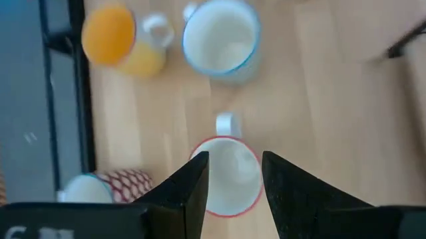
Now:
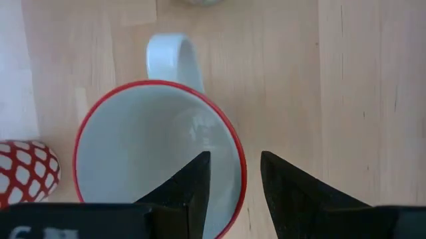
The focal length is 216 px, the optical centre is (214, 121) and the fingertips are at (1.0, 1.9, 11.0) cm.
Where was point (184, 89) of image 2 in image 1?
[233, 140]
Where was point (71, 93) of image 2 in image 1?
[161, 138]
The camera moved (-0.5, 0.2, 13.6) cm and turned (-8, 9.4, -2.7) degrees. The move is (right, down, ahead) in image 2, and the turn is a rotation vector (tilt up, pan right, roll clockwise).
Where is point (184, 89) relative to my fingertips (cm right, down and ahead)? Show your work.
Same point in image 1: (233, 140)
Lens distortion: small, but the parallax is too slight for a reliable depth
Depth ≈ 10.4 cm
Right of the camera = (x − centre x) × depth ÷ focal length = (184 − 214) × 10.4 ÷ 216 = -1.4 cm
Down from the camera = (y − centre y) × depth ÷ focal length = (89 − 121) × 10.4 ÷ 216 = -1.5 cm
From the fingertips = (right, down, depth) − fingertips = (-1.4, -1.5, 10.4) − (1.0, 1.9, 11.0) = (-2.4, -3.4, -0.6) cm
Between the fingers? no
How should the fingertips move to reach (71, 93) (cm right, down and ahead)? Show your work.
Same point in image 1: (161, 138)
Lens distortion: small
With the camera's turn undone = (161, 138) rotated by (8, -9.4, 2.7) degrees = (121, 104)
Disparity in x = 121 − 71 = 50 px
Pixels from centre = 121 − 214 = -93 px
Depth = (focal length × move right − pixels from centre × move ahead) ÷ disparity = (216 × (-0.5) − (-93) × 13.6) ÷ 50 = (-108 − (-1264.8)) ÷ 50 = 1156.8 ÷ 50 = 23.1 cm
Right of the camera ≈ -15.5 cm
Down from the camera ≈ -3.0 cm
From the fingertips = (right, down, depth) − fingertips = (-15.5, -3.0, 23.1) − (1.0, 1.9, 11.0) = (-16.5, -4.9, 12.1) cm
Between the fingers? no
